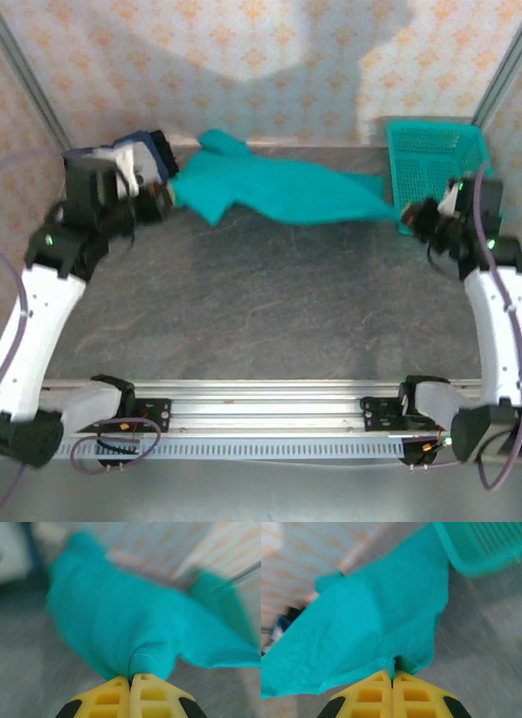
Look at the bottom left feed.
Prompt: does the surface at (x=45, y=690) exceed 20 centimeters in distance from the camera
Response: yes

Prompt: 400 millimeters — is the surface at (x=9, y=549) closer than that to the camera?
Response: yes

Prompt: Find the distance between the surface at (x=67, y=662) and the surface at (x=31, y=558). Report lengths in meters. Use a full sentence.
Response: In the real scene, the surface at (x=67, y=662) and the surface at (x=31, y=558) are separated by 0.238 meters, point to point.

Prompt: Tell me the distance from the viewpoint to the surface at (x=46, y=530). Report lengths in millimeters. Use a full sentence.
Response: From the viewpoint of this photo, the surface at (x=46, y=530) is 488 millimeters away.

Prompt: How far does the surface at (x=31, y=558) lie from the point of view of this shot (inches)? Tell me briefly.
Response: The depth of the surface at (x=31, y=558) is 12.7 inches.

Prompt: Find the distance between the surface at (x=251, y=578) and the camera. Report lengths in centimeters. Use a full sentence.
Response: Along the camera's viewing axis, the surface at (x=251, y=578) is 76.4 centimeters out.

